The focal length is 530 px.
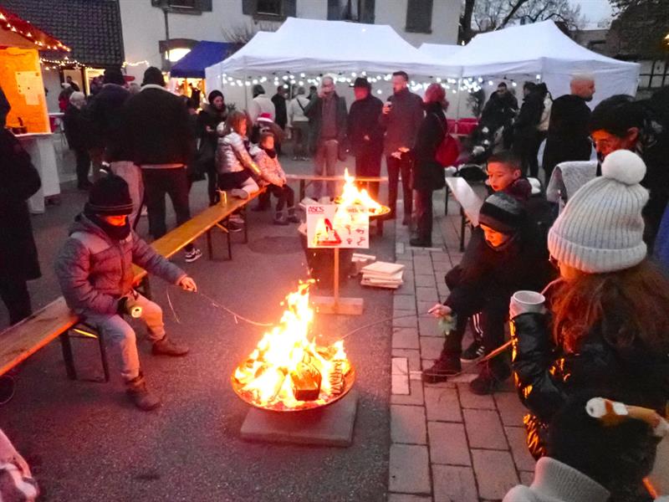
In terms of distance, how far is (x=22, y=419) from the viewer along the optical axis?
362 cm

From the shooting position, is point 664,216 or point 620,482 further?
point 664,216

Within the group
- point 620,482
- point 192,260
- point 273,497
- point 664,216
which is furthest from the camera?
point 192,260

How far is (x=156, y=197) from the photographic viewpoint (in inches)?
262

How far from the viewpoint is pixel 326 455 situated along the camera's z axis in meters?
3.27

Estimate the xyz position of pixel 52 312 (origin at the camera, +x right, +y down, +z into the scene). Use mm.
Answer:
(-2058, 448, 3885)

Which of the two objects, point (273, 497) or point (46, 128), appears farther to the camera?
point (46, 128)

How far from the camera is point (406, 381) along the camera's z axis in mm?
4066

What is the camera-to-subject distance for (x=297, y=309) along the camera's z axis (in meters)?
3.72

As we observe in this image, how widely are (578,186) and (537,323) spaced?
2712 millimetres

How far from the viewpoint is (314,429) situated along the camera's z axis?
3.38 m

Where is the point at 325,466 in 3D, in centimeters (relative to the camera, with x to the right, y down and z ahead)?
(-5, 128, 317)

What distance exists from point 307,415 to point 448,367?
4.01 ft

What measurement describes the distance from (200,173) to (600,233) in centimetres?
762

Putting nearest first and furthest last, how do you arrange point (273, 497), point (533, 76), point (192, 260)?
point (273, 497), point (192, 260), point (533, 76)

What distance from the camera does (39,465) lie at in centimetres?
319

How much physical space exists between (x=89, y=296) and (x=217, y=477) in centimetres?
155

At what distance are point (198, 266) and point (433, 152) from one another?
3375 millimetres

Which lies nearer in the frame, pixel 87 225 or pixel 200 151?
pixel 87 225

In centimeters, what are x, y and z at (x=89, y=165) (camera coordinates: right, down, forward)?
(-539, -189, 1174)

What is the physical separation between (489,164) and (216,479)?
3153mm

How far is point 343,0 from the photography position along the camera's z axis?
23.8 m

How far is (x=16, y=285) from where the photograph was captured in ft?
13.7
